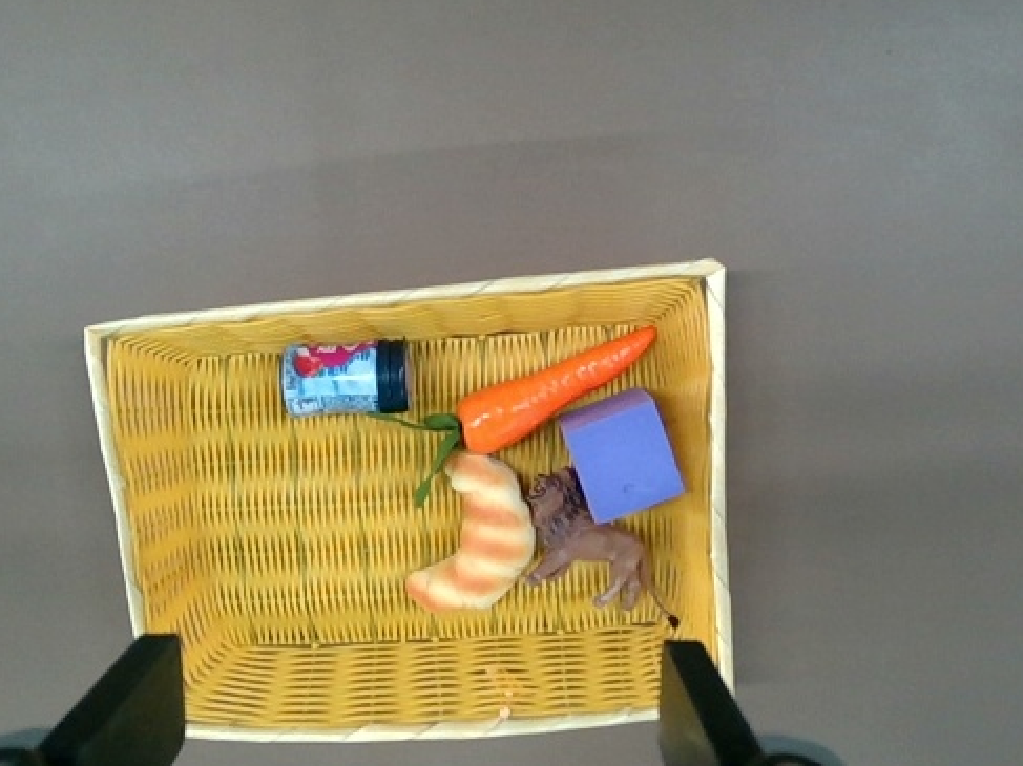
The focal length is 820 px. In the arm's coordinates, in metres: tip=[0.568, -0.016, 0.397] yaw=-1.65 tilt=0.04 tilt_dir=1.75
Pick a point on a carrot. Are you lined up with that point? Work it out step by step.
Carrot: pixel (500, 412)
Where the gripper would land: (486, 377)
Offset right in the picture ≈ 0.009 m
Offset up in the picture ≈ -0.018 m
Picture right, in the arm's axes = (cos(yaw), sin(yaw)) = (cos(-1.65), sin(-1.65)) = (-0.079, -0.997)
Picture up, in the arm's axes = (-sin(yaw), cos(yaw)) = (0.997, -0.079)
Move = offset right * picture right + offset up * picture up = 0.009 * (-0.079, -0.997) + (-0.018) * (0.997, -0.079) = (-0.019, -0.008) m
Goal = tip + move = (0.568, -0.016) + (-0.019, -0.008) = (0.549, -0.024) m
Distance to move = sqrt((-0.019)^2 + (-0.008)^2) = 0.021 m
Lined up (within 0.02 m)? 0.021 >= 0.02, so no
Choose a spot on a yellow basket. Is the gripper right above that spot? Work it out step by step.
Yellow basket: pixel (276, 536)
Where the gripper would land: (486, 377)
Offset right in the picture ≈ -0.151 m
Offset up in the picture ≈ -0.112 m
Picture right, in the arm's axes = (cos(yaw), sin(yaw)) = (cos(-1.65), sin(-1.65)) = (-0.079, -0.997)
Picture up, in the arm's axes = (-sin(yaw), cos(yaw)) = (0.997, -0.079)
Move = offset right * picture right + offset up * picture up = -0.151 * (-0.079, -0.997) + (-0.112) * (0.997, -0.079) = (-0.100, 0.159) m
Goal = tip + move = (0.568, -0.016) + (-0.100, 0.159) = (0.468, 0.143) m
Distance to move = sqrt((-0.100)^2 + 0.159^2) = 0.188 m
Lined up (within 0.02 m)? 0.188 >= 0.02, so no
